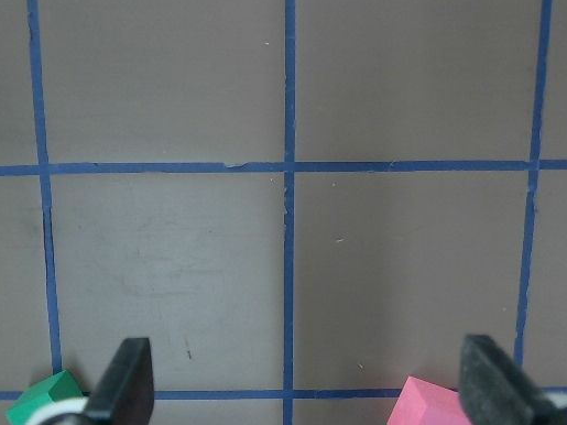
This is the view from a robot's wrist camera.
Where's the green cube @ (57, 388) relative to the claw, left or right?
left

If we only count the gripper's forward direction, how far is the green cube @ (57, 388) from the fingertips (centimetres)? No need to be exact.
30

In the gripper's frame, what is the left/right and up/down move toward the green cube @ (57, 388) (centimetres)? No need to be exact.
left: 22 / down: 19

